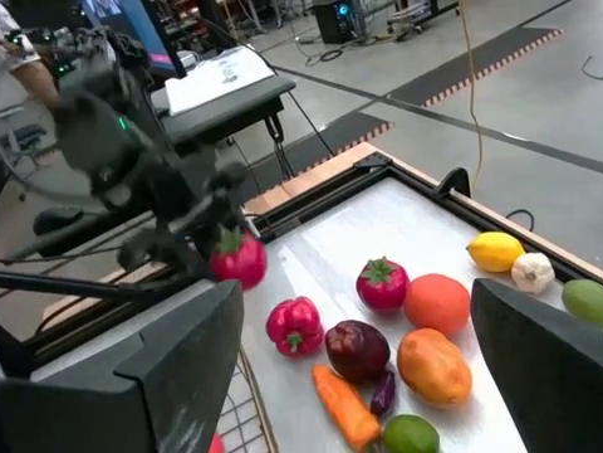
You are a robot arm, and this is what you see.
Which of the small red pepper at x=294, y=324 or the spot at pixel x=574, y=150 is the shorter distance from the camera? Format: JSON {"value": "small red pepper at x=294, y=324"}
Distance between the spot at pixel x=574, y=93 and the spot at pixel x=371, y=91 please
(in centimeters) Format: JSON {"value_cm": 180.4}
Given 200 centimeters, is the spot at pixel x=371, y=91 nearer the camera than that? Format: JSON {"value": false}
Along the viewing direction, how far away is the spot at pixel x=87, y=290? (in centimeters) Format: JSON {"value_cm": 66.9}
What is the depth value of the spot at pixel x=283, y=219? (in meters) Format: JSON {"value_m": 0.819}
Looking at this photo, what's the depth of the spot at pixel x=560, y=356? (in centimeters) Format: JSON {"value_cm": 6.9}
